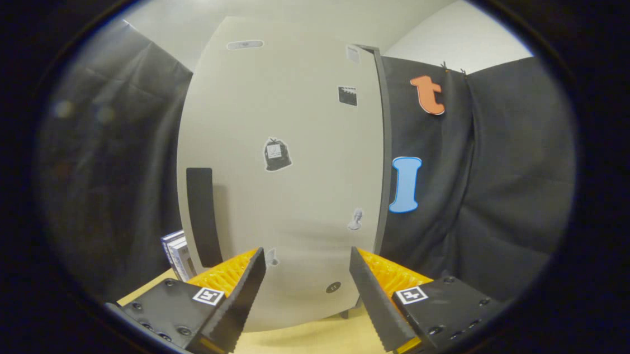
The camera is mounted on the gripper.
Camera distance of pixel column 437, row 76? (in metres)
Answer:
Estimated at 0.693 metres.
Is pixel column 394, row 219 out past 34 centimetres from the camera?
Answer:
Yep.
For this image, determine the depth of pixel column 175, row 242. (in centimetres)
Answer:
Close to 48.5 centimetres.
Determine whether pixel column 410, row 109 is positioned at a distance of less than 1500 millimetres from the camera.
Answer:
Yep.
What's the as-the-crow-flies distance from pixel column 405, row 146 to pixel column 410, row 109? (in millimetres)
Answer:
Best guess: 218 millimetres.
